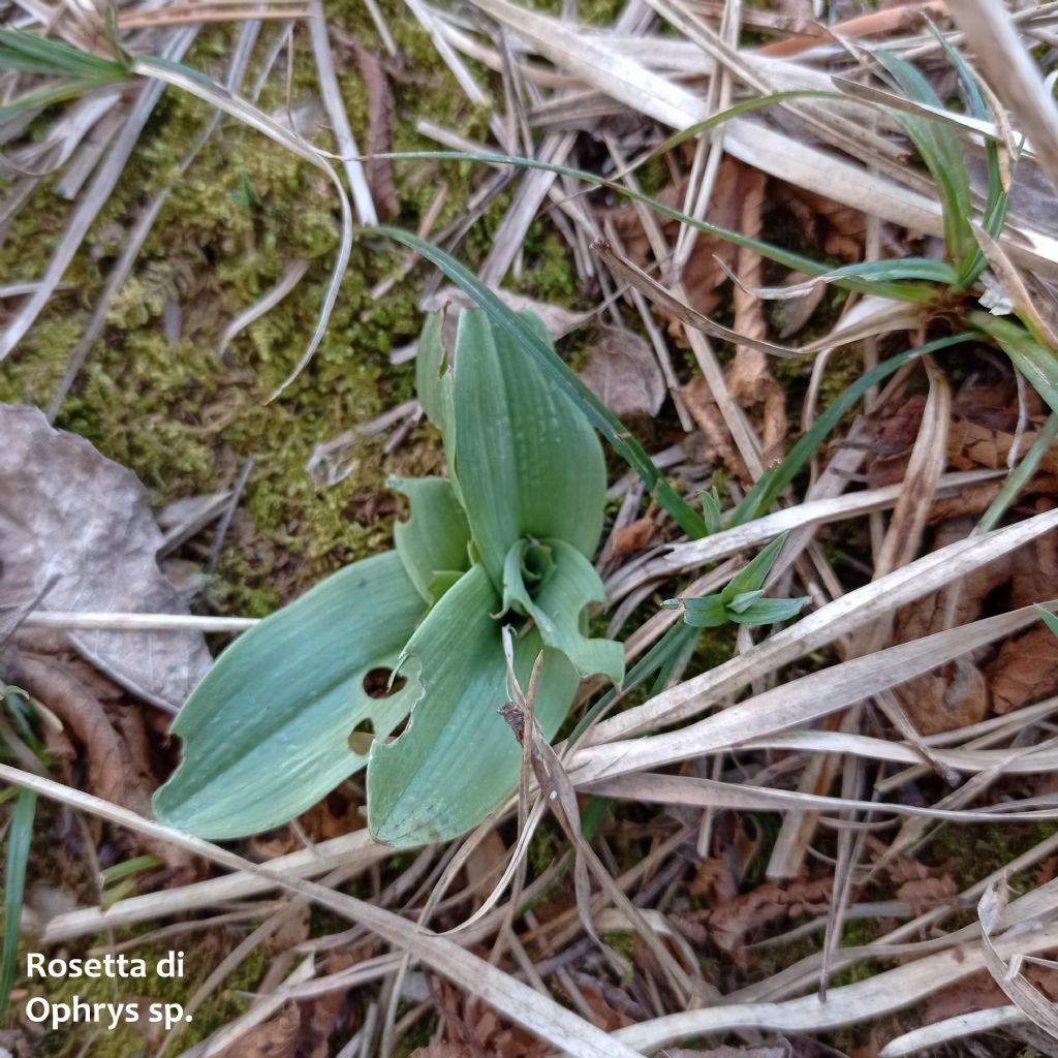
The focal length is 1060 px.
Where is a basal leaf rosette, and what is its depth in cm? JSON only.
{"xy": [422, 623], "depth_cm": 16.1}
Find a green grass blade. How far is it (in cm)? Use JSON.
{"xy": [676, 214], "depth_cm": 15.8}
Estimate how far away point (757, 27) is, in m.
0.187
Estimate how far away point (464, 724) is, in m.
0.164
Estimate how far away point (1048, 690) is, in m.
0.163
